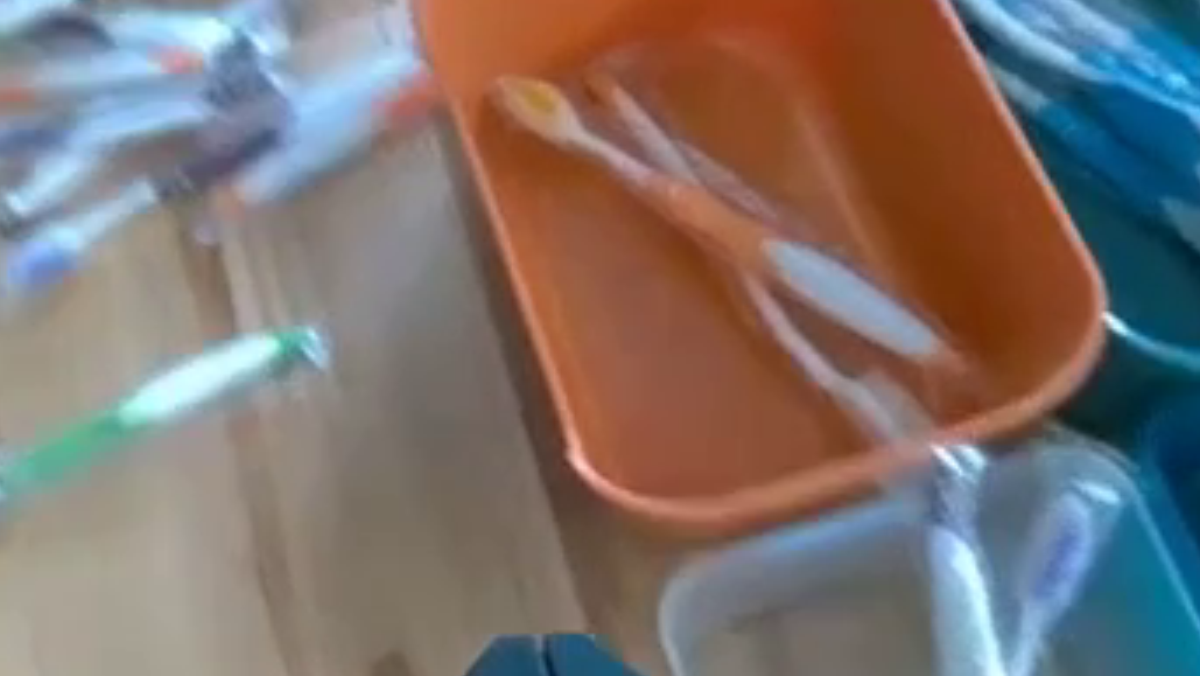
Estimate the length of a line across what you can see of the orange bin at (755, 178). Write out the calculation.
Actual size ≈ 15.6 cm
Edge pixels: (509, 267), (993, 94)
Size in the image = √((993 − 509)² + (267 − 94)²) = 514 px
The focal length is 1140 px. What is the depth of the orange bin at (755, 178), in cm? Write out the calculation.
Distance = focal length × actual size ÷ size in the image = 1140 × 15.6 ÷ 514 = 34.6 cm
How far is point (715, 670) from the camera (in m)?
0.35
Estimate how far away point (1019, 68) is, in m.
0.38
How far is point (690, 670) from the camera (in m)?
0.35
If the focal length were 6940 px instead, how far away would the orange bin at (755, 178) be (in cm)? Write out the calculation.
Distance = focal length × actual size ÷ size in the image = 6940 × 15.6 ÷ 514 = 210.6 cm
